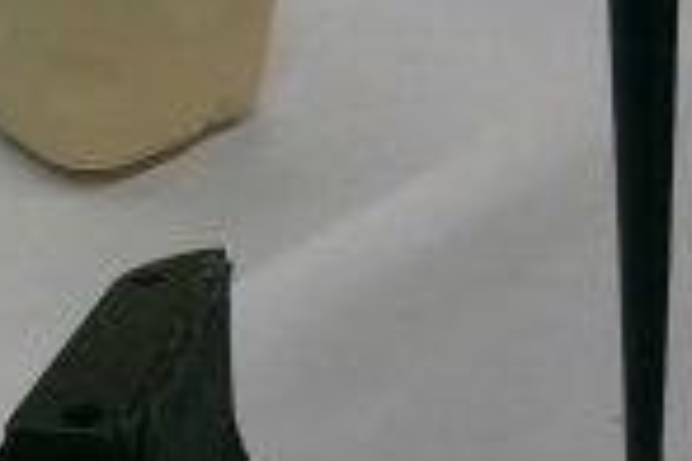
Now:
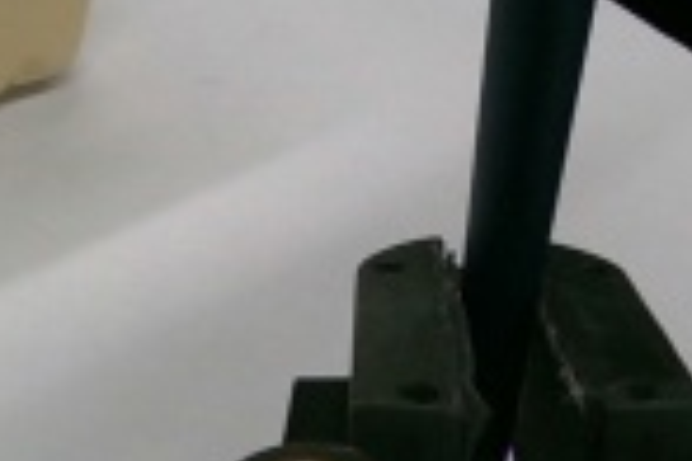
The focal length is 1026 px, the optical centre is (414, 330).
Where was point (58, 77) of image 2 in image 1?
[245, 114]
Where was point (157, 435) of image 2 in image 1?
[356, 403]
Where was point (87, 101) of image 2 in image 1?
[269, 131]
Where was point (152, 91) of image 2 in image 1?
[321, 119]
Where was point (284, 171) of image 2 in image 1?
[439, 178]
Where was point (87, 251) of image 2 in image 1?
[282, 258]
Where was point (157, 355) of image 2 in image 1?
[349, 339]
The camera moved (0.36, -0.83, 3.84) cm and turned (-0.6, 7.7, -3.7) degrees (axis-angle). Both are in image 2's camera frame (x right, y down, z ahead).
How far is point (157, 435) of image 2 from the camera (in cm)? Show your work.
In image 1: (356, 403)
Lens distortion: small
Without the rotation = (356, 403) rotated by (0.6, -7.7, 3.7) degrees = (212, 385)
Disparity in x = 212 - 157 = 55 px
Pixels from centre = 212 - 414 = -202 px
Depth = (focal length · move right - pixels from centre · move ahead) / disparity = (1026 · 0.36 - (-202) · 3.84) / 55 = (369.36 - (-775.68)) / 55 = 1145.04 / 55 = 20.8 cm
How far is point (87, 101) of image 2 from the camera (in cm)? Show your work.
In image 1: (269, 131)
Lens distortion: small
Without the rotation = (269, 131) rotated by (0.6, -7.7, 3.7) degrees = (138, 100)
Disparity in x = 138 - 87 = 51 px
Pixels from centre = 138 - 414 = -276 px
Depth = (focal length · move right - pixels from centre · move ahead) / disparity = (1026 · 0.36 - (-276) · 3.84) / 51 = (369.36 - (-1059.84)) / 51 = 1429.2 / 51 = 28.0 cm
